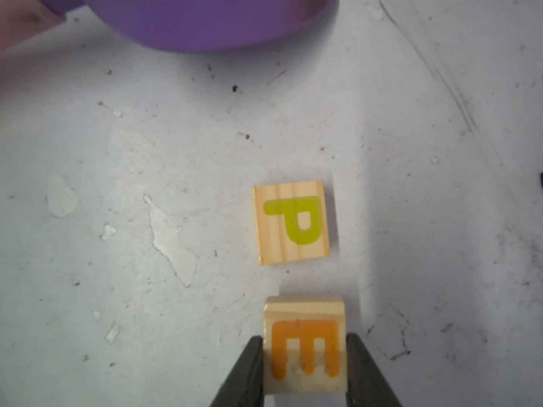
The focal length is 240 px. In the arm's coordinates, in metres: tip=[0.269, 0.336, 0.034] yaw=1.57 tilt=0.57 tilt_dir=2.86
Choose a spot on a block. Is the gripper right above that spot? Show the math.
Block: pixel (304, 345)
Going straight down, the gripper lands at: (302, 349)
Error right in the image: about -0.001 m
Error up in the image: about 0.005 m
Image right, in the arm's axes = (cos(yaw), sin(yaw)) = (cos(1.57), sin(1.57)) = (0.001, 1.000)
Image up, in the arm's axes = (-sin(yaw), cos(yaw)) = (-1.000, 0.001)
Move = error right * image right + error up * image up = -0.001 * (0.001, 1.000) + 0.005 * (-1.000, 0.001) = (-0.005, -0.001) m
New position = tip + move = (0.269, 0.336) + (-0.005, -0.001) = (0.264, 0.335) m
Length of the move = sqrt((-0.005)^2 + (-0.001)^2) = 0.005 m
Lined up (within 0.02 m)? 0.005 < 0.02, so yes
